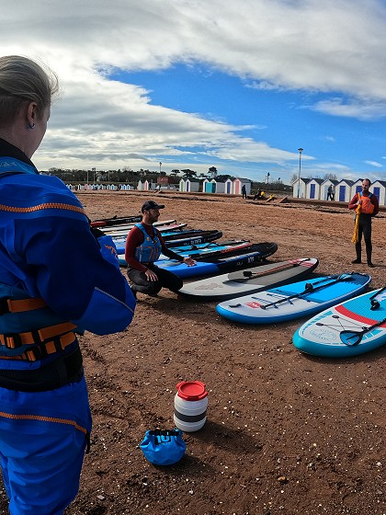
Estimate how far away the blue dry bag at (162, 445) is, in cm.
329.7
